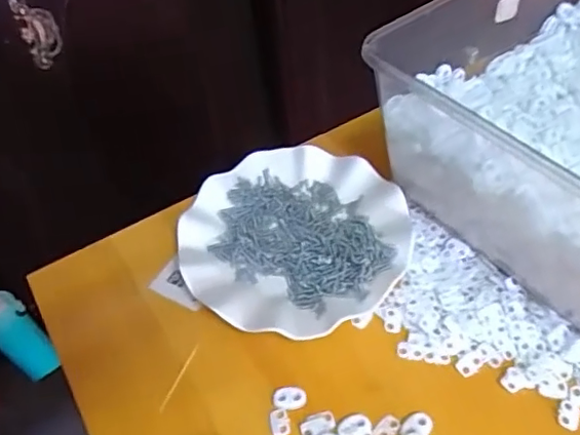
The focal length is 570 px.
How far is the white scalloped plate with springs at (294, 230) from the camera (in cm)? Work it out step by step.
Opposite edges: (177, 242), (411, 242)
Real size ≈ 19.0 cm
Size in pixels = 411 - 177 = 234 px
Depth = focal length · real size / size in pixels = 570 · 19.0 / 234 = 46.3 cm
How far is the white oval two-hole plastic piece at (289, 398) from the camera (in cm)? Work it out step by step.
Opposite edges: (272, 398), (307, 398)
Real size ≈ 2.4 cm
Size in pixels = 307 - 272 = 35 px
Depth = focal length · real size / size in pixels = 570 · 2.4 / 35 = 39.1 cm
